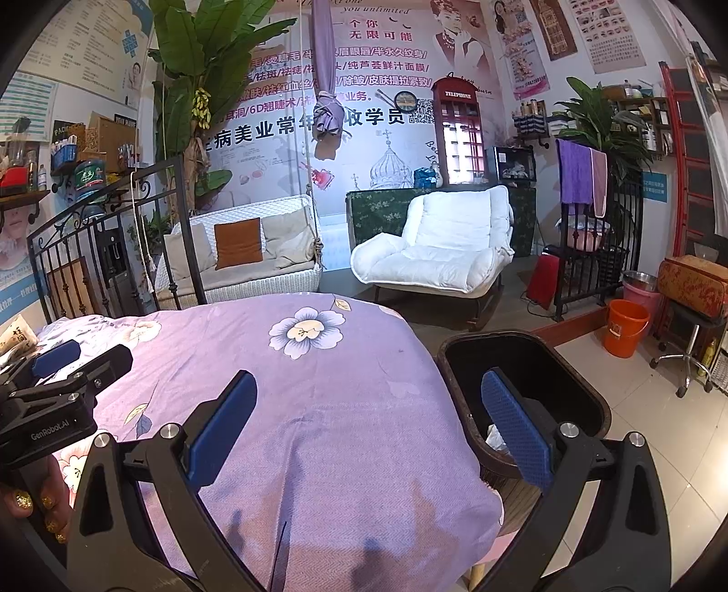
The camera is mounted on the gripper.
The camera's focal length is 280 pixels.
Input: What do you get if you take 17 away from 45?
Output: Taking 17 away from 45 leaves 28.
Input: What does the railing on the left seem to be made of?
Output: Black metal, perhaps wrought iron
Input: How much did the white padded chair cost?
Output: Can't tell from the photo
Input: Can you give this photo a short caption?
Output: Gripper view inside a beauty salon
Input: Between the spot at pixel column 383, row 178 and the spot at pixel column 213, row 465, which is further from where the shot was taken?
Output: Probably the spot at pixel column 383, row 178.
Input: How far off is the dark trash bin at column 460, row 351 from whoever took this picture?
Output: Depth: 480 millimetres.
